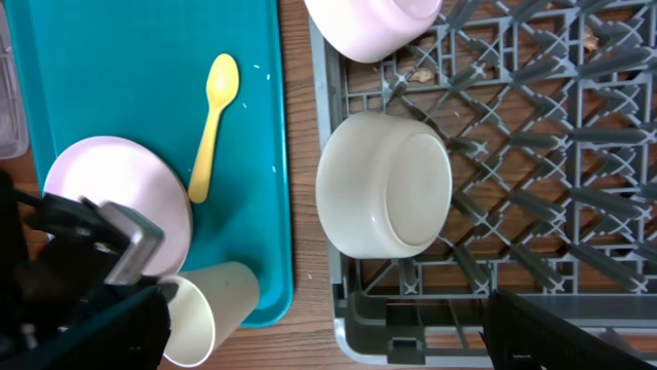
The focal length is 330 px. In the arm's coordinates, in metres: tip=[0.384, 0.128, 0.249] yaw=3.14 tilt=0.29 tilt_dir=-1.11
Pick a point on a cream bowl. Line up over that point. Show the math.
Cream bowl: at (385, 185)
Spot straight below the gripper: (351, 204)
Offset right in the picture ≈ 0.021 m
Offset up in the picture ≈ 0.014 m
Picture right, in the arm's axes = (cos(yaw), sin(yaw)) = (cos(3.14), sin(3.14)) = (-1.000, 0.002)
Picture up, in the arm's axes = (-sin(yaw), cos(yaw)) = (-0.002, -1.000)
Move = offset right × picture right + offset up × picture up = 0.021 × (-1.000, 0.002) + 0.014 × (-0.002, -1.000) = (-0.021, -0.014) m
Target = tip + move = (0.384, 0.128) + (-0.021, -0.014) = (0.363, 0.114) m
Length of the move = √((-0.021)² + (-0.014)²) = 0.025 m
Lined up before the move (within 0.02 m)? 0.025 ≥ 0.02, so no
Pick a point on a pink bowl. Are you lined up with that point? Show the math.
Pink bowl: at (370, 26)
Spot straight below the gripper: (351, 204)
Offset right in the picture ≈ 0.009 m
Offset up in the picture ≈ 0.116 m
Picture right, in the arm's axes = (cos(yaw), sin(yaw)) = (cos(3.14), sin(3.14)) = (-1.000, 0.002)
Picture up, in the arm's axes = (-sin(yaw), cos(yaw)) = (-0.002, -1.000)
Move = offset right × picture right + offset up × picture up = 0.009 × (-1.000, 0.002) + 0.116 × (-0.002, -1.000) = (-0.009, -0.116) m
Target = tip + move = (0.384, 0.128) + (-0.009, -0.116) = (0.375, 0.012) m
Length of the move = √((-0.009)² + (-0.116)²) = 0.116 m
Lined up (within 0.02 m)? 0.116 ≥ 0.02, so no
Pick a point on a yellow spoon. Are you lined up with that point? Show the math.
Yellow spoon: at (213, 123)
Spot straight below the gripper: (351, 204)
Offset right in the picture ≈ -0.151 m
Offset up in the picture ≈ 0.053 m
Picture right, in the arm's axes = (cos(yaw), sin(yaw)) = (cos(3.14), sin(3.14)) = (-1.000, 0.002)
Picture up, in the arm's axes = (-sin(yaw), cos(yaw)) = (-0.002, -1.000)
Move = offset right × picture right + offset up × picture up = -0.151 × (-1.000, 0.002) + 0.053 × (-0.002, -1.000) = (0.151, -0.053) m
Target = tip + move = (0.384, 0.128) + (0.151, -0.053) = (0.535, 0.075) m
Length of the move = √(0.151² + (-0.053)²) = 0.160 m
Lined up (within 0.02 m)? 0.160 ≥ 0.02, so no
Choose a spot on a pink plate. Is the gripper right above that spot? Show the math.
Pink plate: at (118, 190)
Spot straight below the gripper: (351, 204)
Offset right in the picture ≈ -0.278 m
Offset up in the picture ≈ -0.023 m (measured parallel to the ground, though from here the point appears above the landing spot)
Picture right, in the arm's axes = (cos(yaw), sin(yaw)) = (cos(3.14), sin(3.14)) = (-1.000, 0.002)
Picture up, in the arm's axes = (-sin(yaw), cos(yaw)) = (-0.002, -1.000)
Move = offset right × picture right + offset up × picture up = -0.278 × (-1.000, 0.002) + (-0.023) × (-0.002, -1.000) = (0.278, 0.022) m
Target = tip + move = (0.384, 0.128) + (0.278, 0.022) = (0.662, 0.150) m
Length of the move = √(0.278² + 0.022²) = 0.279 m
Lined up (within 0.02 m)? 0.279 ≥ 0.02, so no
